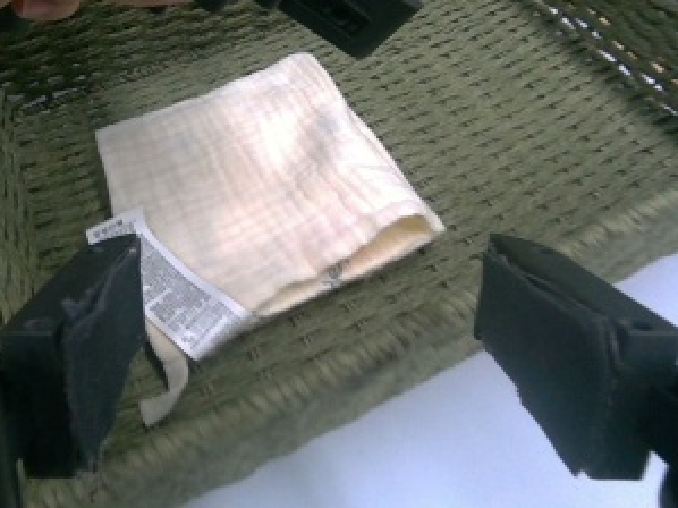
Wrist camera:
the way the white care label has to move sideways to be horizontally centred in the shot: right.
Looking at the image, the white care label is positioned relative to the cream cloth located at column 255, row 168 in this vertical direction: down.
